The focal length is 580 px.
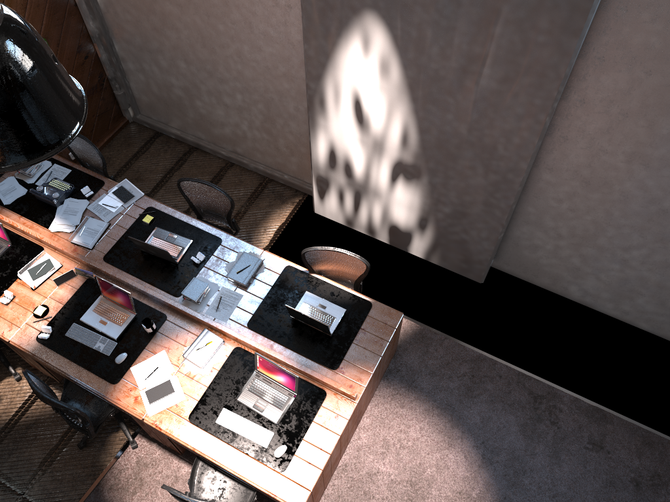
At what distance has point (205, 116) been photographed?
21.0 feet

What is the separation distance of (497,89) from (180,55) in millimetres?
3372

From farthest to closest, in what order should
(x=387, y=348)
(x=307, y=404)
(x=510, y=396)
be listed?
1. (x=510, y=396)
2. (x=387, y=348)
3. (x=307, y=404)

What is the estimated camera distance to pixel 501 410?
5.13 meters

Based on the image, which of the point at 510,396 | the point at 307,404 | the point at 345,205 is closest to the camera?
the point at 307,404

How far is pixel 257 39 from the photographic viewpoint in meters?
5.11

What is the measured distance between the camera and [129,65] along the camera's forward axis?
636cm

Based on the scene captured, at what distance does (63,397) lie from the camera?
15.5ft

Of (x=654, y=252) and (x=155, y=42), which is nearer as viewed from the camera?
(x=654, y=252)

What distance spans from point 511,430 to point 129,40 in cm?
532

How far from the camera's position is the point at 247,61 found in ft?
17.7

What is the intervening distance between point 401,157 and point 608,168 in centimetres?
159

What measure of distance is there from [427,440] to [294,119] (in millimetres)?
3236

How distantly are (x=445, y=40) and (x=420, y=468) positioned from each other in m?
3.37

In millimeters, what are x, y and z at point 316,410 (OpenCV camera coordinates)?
(-141, 1209, 4385)

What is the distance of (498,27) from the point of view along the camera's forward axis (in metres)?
3.54

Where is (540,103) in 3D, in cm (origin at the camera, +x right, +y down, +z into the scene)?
(135, -97, 381)

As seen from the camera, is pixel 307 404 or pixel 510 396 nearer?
pixel 307 404

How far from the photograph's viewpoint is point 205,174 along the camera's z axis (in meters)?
6.66

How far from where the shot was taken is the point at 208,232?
5.30 meters

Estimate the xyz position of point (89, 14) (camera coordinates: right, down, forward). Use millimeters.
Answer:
(-2497, -2411, 5898)

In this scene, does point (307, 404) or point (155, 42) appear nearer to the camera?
point (307, 404)

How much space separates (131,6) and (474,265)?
13.5 ft
